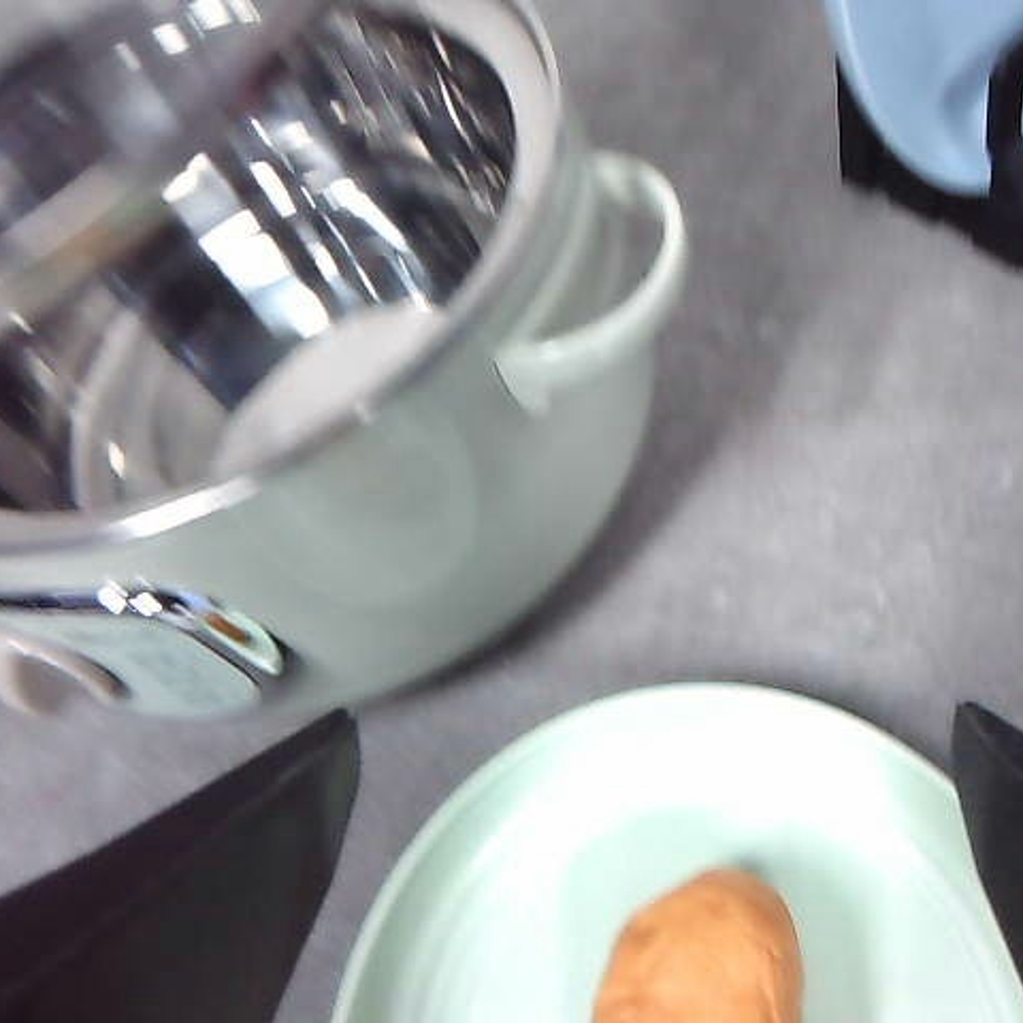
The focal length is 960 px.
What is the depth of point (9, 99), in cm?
32.9
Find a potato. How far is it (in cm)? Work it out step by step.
Location: (700, 970)
Edges: (614, 945), (798, 945)
Span in the image = 798 - 614 = 184 px
True span: about 4.5 cm
Depth = focal length * true span / span in the image = 960 * 4.5 / 184 = 23.5 cm
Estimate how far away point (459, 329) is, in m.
0.234
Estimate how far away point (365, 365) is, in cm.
38.5
